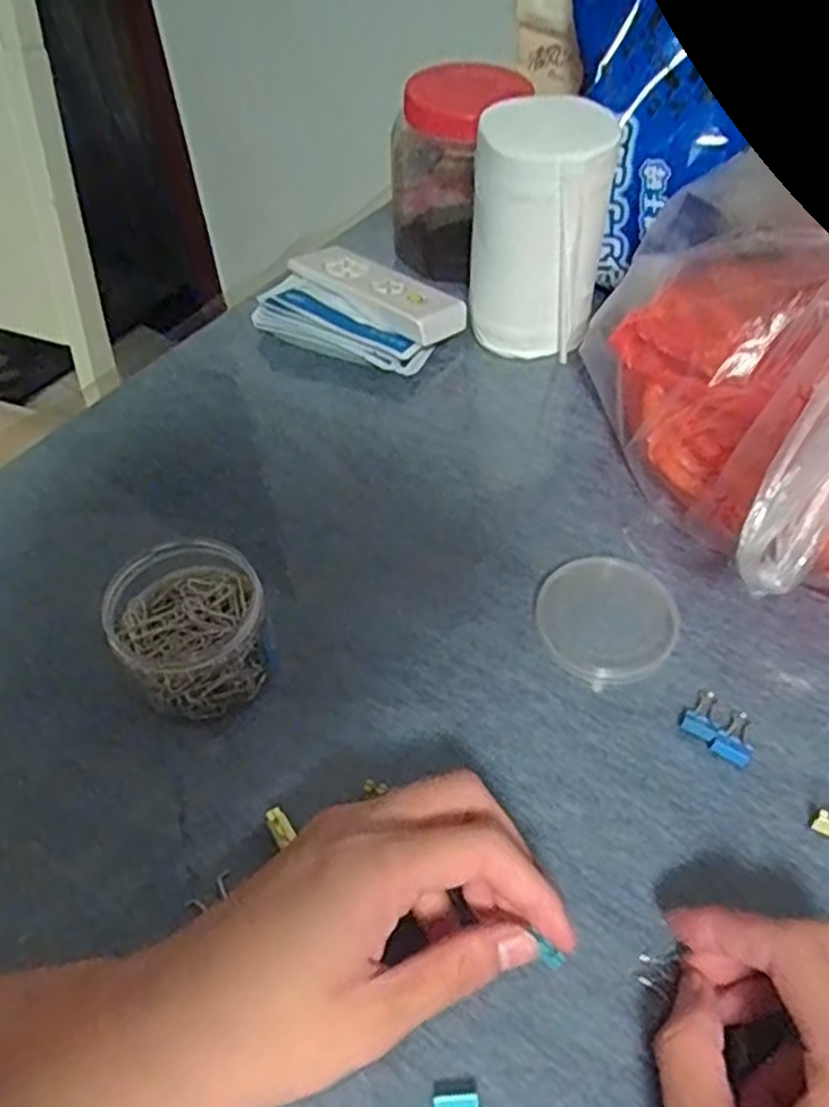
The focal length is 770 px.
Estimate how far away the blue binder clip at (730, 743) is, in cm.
34.5
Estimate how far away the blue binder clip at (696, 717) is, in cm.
35.2
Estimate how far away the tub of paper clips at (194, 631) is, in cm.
35.8
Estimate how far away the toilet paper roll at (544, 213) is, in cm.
48.9
